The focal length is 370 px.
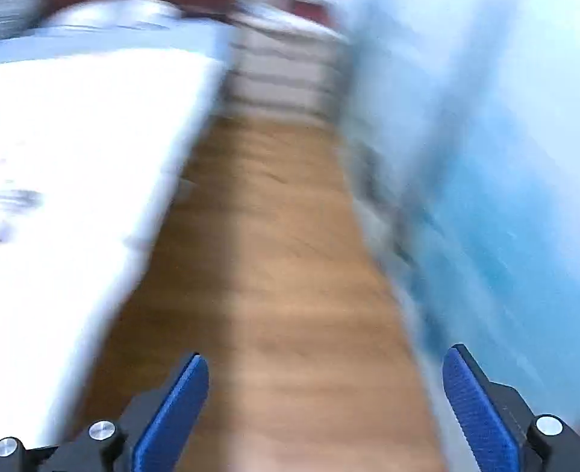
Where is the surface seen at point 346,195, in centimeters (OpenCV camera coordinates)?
(21.3, -15.6, 140.4)

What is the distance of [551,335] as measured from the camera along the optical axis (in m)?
0.459

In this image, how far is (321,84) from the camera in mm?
1693

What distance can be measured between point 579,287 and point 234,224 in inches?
37.87

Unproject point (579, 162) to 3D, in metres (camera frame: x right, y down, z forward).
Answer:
(0.434, -0.123, 0.429)

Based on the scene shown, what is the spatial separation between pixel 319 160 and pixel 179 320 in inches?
38.73

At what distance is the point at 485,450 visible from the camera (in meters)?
0.073

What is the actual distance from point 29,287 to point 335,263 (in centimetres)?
91.0

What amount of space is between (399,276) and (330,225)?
32.0 centimetres

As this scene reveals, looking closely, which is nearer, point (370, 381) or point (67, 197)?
point (67, 197)

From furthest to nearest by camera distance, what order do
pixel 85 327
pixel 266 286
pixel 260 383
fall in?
pixel 266 286, pixel 260 383, pixel 85 327

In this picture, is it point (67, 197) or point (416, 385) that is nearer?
point (67, 197)

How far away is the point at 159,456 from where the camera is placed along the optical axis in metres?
0.074

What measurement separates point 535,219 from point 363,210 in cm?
77.9

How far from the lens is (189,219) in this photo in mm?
1144

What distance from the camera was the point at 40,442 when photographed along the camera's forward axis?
0.601 feet

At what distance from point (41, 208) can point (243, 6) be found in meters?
1.596

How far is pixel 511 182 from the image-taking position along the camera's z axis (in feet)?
1.955

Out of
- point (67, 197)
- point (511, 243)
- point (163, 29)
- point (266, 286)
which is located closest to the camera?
point (67, 197)

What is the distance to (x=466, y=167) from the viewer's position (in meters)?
0.742

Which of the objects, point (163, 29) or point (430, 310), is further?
point (163, 29)

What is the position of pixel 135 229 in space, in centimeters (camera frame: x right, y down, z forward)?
(-18.0, -1.0, 40.4)

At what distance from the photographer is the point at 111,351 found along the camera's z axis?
75.7 cm
